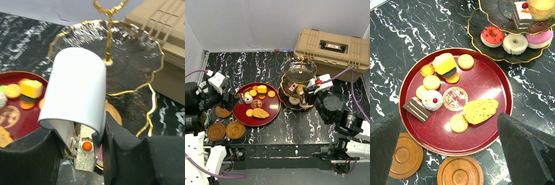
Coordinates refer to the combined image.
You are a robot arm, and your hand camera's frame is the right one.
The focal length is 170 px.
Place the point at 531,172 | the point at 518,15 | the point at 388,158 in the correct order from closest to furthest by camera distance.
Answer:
1. the point at 531,172
2. the point at 388,158
3. the point at 518,15

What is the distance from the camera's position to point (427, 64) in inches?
19.51

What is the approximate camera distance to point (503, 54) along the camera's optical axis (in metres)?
0.50

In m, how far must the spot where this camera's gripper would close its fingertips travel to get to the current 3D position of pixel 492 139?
0.29

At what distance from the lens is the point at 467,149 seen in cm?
41.7

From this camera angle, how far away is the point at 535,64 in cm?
50.9

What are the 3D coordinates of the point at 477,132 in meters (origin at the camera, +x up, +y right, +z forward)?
(-0.102, 0.038, 0.433)

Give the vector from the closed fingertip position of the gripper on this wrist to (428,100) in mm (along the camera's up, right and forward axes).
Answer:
(0, -73, 269)

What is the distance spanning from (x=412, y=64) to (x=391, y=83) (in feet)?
0.28

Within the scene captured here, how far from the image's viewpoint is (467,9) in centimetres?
58.2

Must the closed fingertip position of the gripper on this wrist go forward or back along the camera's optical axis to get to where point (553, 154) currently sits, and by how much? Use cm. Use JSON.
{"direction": "back", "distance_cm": 7.8}

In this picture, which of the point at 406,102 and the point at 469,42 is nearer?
the point at 406,102

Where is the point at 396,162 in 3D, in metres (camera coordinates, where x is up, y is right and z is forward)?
(-0.172, -0.163, 0.398)

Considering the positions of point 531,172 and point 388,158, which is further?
point 388,158

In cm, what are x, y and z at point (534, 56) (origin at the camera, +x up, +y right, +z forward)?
(10.0, 20.1, 47.9)

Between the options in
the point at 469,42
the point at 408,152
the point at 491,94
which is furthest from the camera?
the point at 469,42

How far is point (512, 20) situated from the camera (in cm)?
41.5

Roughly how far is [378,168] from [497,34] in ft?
1.57

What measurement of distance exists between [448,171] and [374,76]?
0.35 m

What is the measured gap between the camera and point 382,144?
106mm

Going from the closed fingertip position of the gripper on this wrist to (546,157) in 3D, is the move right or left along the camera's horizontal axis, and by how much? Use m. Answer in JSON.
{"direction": "right", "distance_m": 0.050}

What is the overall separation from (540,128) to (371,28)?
61.3 cm

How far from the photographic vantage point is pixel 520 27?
0.38 meters

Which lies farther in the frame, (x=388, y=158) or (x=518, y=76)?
(x=518, y=76)

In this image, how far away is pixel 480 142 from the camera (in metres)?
0.42

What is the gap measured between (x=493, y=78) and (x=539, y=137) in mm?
405

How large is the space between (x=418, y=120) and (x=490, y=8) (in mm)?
337
